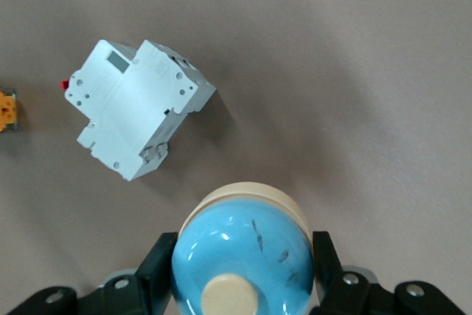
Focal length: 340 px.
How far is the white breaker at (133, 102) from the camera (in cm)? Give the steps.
Actual size ≈ 6.6 cm
Edges: (83, 65), (173, 132)
Size in the image = sqrt((173 - 83)^2 + (132 - 65)^2) = 112 px
Depth = focal length * actual size / size in the image = 340 * 6.6 / 112 = 20.0 cm
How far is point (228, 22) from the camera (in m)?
0.218
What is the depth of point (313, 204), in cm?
21.9
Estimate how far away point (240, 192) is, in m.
0.146
